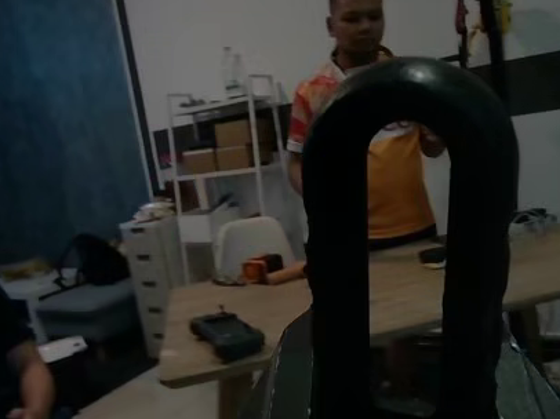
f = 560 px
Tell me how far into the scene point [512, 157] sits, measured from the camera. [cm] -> 7.0
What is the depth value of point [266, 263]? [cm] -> 134.9
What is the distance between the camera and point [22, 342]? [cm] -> 131.7
